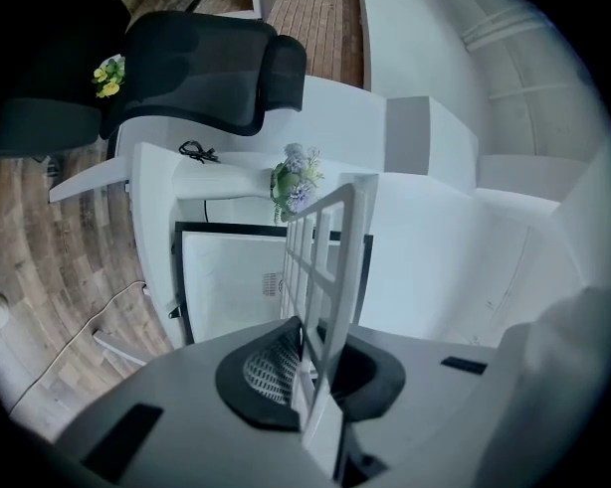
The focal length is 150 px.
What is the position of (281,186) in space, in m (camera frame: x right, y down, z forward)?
(-0.043, -0.102, 0.253)

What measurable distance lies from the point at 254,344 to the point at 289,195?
22.2 cm

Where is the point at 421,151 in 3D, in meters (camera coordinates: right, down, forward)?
(0.489, -0.390, 0.483)

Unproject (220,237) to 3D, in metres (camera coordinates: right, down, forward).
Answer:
(-0.172, -0.014, 0.278)

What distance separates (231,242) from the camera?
17.50 inches

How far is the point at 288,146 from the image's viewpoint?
0.254 meters

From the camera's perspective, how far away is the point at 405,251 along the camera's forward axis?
80.3 cm

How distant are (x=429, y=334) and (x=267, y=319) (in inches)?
71.54

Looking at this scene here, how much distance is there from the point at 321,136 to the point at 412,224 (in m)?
0.666

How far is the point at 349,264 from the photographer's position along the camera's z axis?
0.062m

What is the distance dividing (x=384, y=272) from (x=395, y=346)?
0.876 metres

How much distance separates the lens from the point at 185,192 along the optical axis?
271mm

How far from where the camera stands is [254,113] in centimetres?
38.2

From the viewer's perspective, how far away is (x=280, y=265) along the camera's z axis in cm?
49.6

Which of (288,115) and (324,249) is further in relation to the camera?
(288,115)

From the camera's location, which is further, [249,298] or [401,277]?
[401,277]

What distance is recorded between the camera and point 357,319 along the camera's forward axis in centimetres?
34.3

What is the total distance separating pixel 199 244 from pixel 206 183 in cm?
13.3

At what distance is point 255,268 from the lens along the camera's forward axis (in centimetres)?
48.3

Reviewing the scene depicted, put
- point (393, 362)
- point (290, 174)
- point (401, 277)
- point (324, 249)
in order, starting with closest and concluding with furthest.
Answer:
1. point (393, 362)
2. point (324, 249)
3. point (290, 174)
4. point (401, 277)

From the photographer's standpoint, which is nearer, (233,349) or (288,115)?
(233,349)

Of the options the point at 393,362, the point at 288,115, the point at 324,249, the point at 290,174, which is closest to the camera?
the point at 393,362

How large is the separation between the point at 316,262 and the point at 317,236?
17 millimetres
